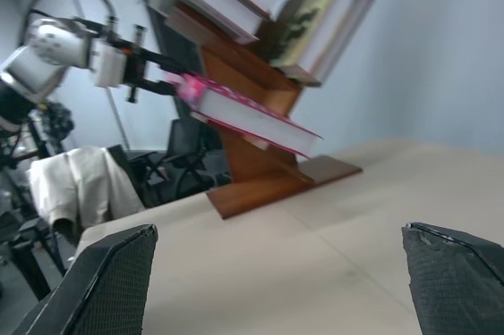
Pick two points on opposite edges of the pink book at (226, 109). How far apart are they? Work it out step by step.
True size ~ 23.0 cm
Edge pixels: (176, 86), (311, 148)
Size in the image = sqrt((311 - 176)**2 + (148 - 86)**2) = 149 px
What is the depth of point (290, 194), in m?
0.671
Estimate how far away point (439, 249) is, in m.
0.081
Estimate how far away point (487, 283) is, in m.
0.065
